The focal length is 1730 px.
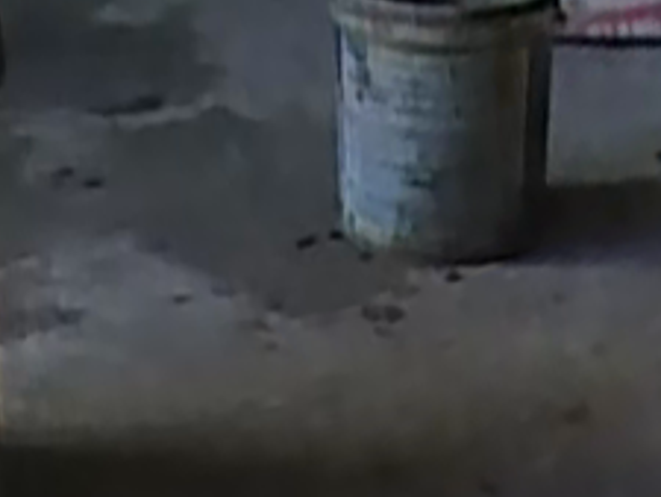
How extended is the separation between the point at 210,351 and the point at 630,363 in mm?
280

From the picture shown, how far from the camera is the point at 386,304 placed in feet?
3.901

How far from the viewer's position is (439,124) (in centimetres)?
123.1

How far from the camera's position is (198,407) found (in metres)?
1.089

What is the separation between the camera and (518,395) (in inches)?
43.20

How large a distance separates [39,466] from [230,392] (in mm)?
176

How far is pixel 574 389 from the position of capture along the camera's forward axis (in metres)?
1.114

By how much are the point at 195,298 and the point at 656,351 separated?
0.324 meters

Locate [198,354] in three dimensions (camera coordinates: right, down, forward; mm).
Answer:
(-87, 70, 1147)

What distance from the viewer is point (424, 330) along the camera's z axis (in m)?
1.174

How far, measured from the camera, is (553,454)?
1045 mm

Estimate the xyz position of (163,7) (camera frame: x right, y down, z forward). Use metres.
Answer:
(-0.166, -0.240, 1.780)

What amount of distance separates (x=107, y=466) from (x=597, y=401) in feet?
1.036

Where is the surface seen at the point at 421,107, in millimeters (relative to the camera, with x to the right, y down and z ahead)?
(64, -99, 1224)

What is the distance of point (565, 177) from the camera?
1.312 meters

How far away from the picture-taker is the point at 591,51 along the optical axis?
162.0cm
